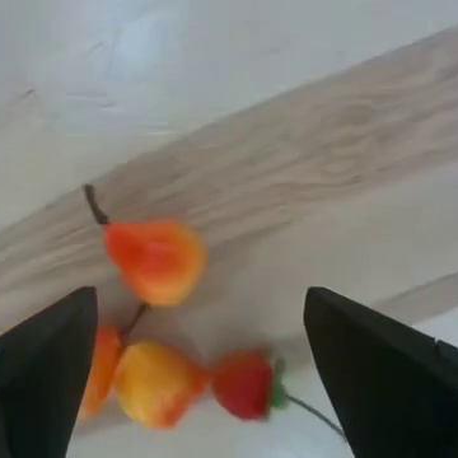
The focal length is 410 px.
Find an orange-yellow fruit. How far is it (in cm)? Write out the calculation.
Pixel: (149, 382)
Endpoints: (117, 367), (191, 404)
Span in pixels = sqrt((191 - 117)**2 + (404 - 367)**2) = 83 px
Real span ~ 3.0 cm
Distance = focal length * real span / span in pixels = 410 * 3.0 / 83 = 14.8 cm
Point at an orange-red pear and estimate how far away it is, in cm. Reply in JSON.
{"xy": [155, 258], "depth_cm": 13.8}
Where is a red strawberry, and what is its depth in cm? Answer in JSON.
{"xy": [244, 384], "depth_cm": 15.1}
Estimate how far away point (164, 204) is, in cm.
15.4
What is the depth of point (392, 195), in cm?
15.6
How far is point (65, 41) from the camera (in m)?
0.14
